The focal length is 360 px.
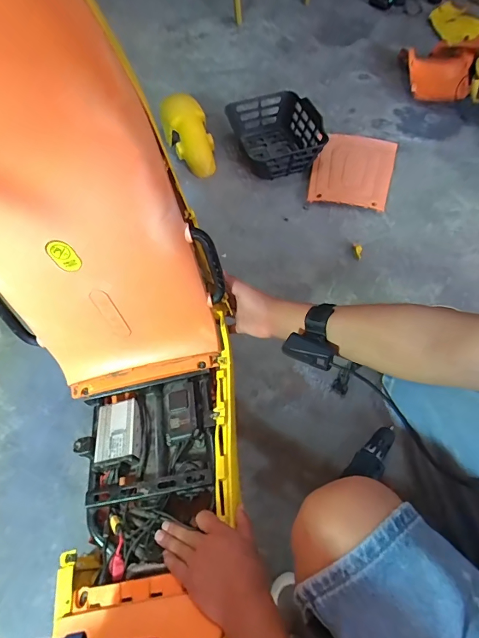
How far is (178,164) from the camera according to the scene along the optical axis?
1210mm

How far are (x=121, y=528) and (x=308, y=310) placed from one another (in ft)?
1.370

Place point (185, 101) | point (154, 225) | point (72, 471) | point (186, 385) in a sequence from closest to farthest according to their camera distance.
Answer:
point (154, 225)
point (186, 385)
point (72, 471)
point (185, 101)

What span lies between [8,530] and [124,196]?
28.27 inches

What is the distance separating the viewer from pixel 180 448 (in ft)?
1.909

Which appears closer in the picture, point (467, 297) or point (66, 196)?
point (66, 196)

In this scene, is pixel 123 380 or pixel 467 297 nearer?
pixel 123 380

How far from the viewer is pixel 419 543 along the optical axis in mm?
323

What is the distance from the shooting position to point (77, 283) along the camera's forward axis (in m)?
0.509

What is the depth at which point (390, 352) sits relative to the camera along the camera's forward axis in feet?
1.505

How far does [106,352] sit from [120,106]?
376 mm

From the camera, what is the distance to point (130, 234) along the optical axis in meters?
0.474

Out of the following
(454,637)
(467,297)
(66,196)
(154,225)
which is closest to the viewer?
(454,637)

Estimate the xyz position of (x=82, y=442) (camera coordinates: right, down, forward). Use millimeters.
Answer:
(-256, 201, 593)

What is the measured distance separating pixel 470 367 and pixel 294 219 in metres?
0.815

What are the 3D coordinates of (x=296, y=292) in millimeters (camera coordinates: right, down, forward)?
(159, -73, 1019)

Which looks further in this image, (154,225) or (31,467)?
(31,467)

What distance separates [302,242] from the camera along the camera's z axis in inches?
42.69

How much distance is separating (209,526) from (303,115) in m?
1.260

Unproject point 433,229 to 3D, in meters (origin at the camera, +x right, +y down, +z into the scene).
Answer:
(0.573, -0.264, 1.079)

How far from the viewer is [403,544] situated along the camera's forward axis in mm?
320

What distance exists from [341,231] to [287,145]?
424 mm

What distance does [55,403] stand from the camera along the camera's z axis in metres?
0.841
